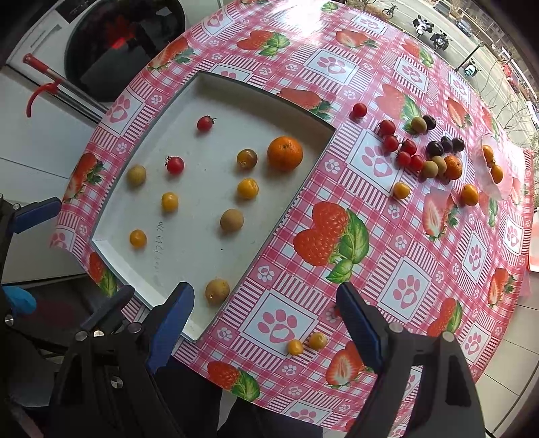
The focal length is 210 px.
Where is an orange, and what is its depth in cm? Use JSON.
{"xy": [285, 151], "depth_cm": 20.4}
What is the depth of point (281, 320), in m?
0.230
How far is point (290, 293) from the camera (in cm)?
23.1
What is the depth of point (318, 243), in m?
0.231
